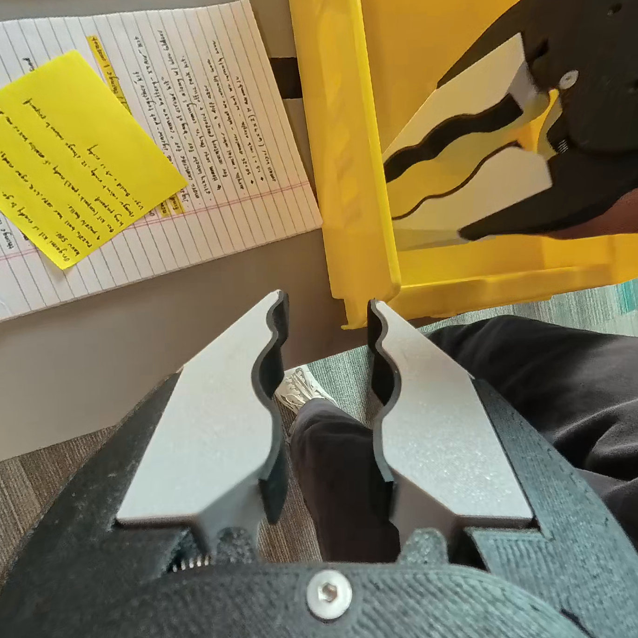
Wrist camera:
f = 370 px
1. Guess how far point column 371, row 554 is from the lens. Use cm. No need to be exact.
Point column 371, row 554 sits about 34 centimetres away.
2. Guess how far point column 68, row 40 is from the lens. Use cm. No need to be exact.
Point column 68, row 40 sits about 20 centimetres away.
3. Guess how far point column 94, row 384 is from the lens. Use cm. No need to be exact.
Point column 94, row 384 sits about 20 centimetres away.
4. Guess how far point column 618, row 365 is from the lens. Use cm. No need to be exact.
Point column 618, row 365 sits about 31 centimetres away.
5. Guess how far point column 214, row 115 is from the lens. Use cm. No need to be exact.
Point column 214, row 115 sits about 22 centimetres away.
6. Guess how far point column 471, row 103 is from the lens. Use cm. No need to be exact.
Point column 471, row 103 sits about 17 centimetres away.
